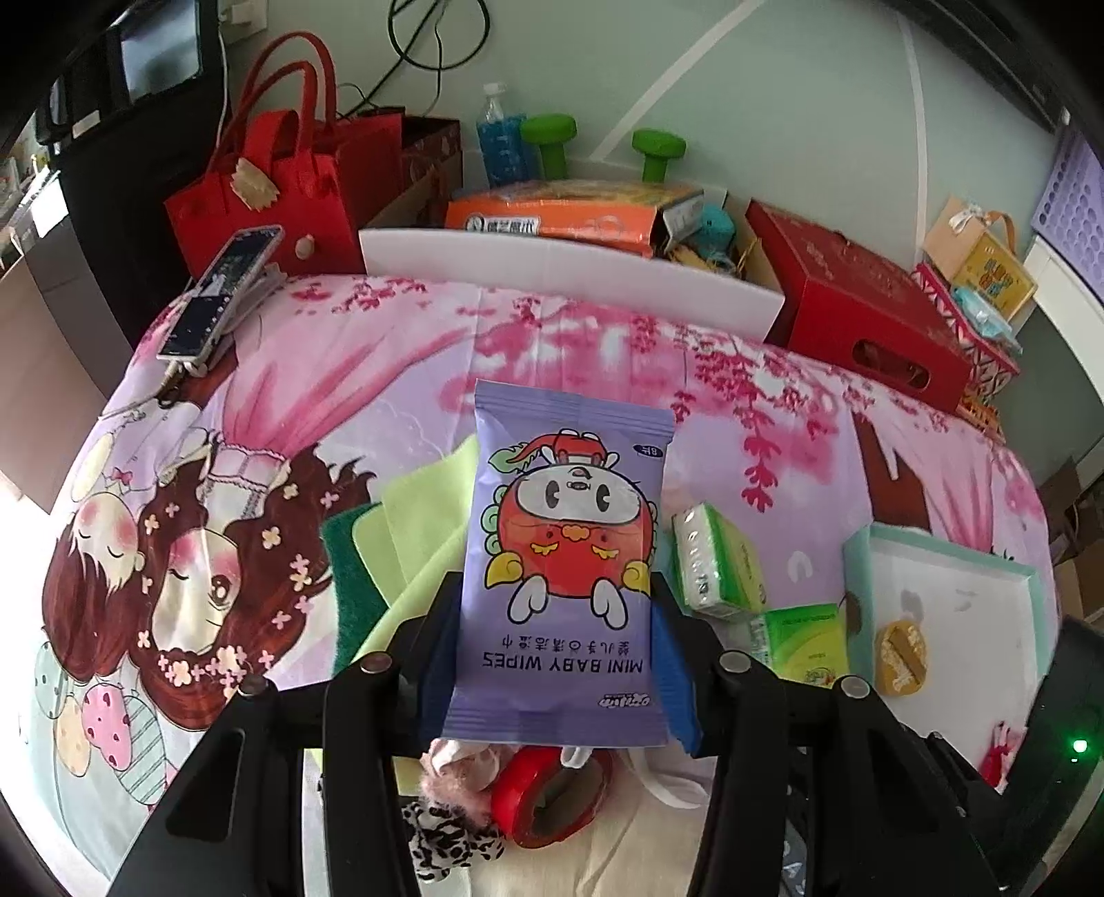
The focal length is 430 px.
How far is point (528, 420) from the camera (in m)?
0.12
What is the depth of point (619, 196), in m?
0.34
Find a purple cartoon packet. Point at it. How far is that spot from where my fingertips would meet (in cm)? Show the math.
Where the fingertips would meet: at (549, 585), depth ≈ 13.1 cm
Purple cartoon packet: at (553, 649), depth ≈ 9.8 cm
Ahead = object depth - fingertip depth = 9.8 - 13.1 = -3.3 cm
Right of the fingertips ≈ 0.1 cm
Down from the fingertips ≈ 0.8 cm
Total distance = sqrt(ahead^2 + right^2 + down^2) = sqrt((-3.3)^2 + 0.1^2 + 0.8^2) = 3.4 cm
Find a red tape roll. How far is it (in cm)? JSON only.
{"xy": [530, 789], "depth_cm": 12.5}
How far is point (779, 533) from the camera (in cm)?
23.9
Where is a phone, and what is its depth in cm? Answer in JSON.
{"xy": [250, 247], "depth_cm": 29.3}
